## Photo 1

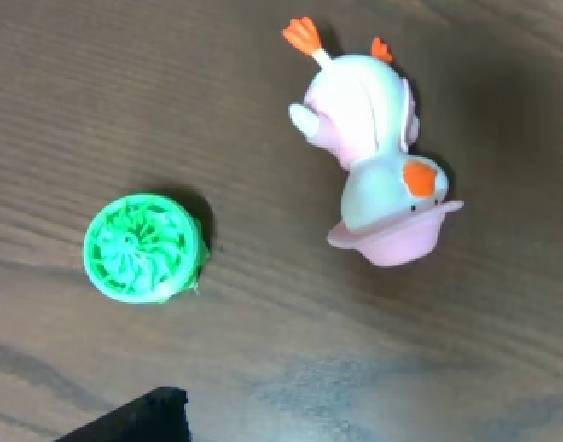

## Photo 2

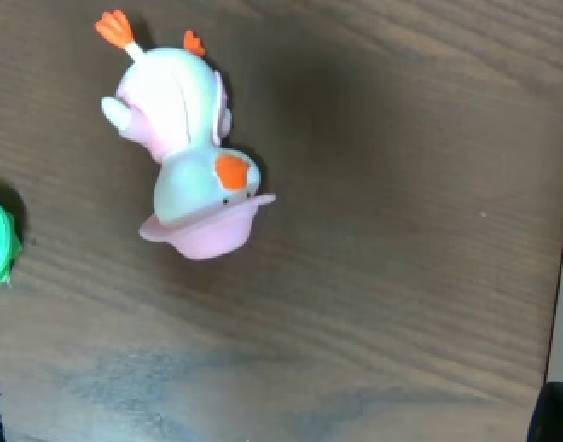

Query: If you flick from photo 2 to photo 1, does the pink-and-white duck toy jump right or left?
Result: right
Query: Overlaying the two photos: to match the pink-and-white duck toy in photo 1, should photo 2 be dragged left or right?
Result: right
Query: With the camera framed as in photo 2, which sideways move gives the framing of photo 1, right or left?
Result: left
